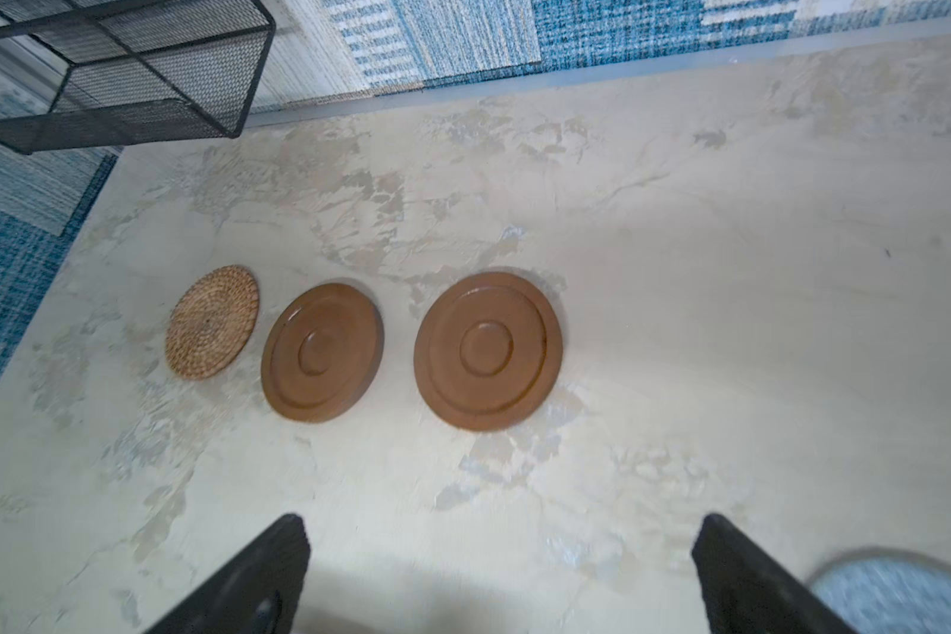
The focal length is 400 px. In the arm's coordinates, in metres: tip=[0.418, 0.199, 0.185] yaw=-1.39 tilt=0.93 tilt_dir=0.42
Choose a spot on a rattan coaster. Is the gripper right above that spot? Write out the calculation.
Rattan coaster: at (212, 321)
Going straight down, the gripper lands at: (580, 521)
Offset right in the picture ≈ -0.332 m
Offset up in the picture ≈ 0.158 m
Picture right, in the arm's axes = (cos(yaw), sin(yaw)) = (cos(-1.39), sin(-1.39)) = (0.180, -0.984)
Picture up, in the arm's axes = (-sin(yaw), cos(yaw)) = (0.984, 0.180)
Move = offset right × picture right + offset up × picture up = -0.332 × (0.180, -0.984) + 0.158 × (0.984, 0.180) = (0.096, 0.355) m
Target = tip + move = (0.418, 0.199) + (0.096, 0.355) = (0.514, 0.554) m
Length of the move = √(0.096² + 0.355²) = 0.368 m
Lined up (within 0.02 m)? 0.368 ≥ 0.02, so no
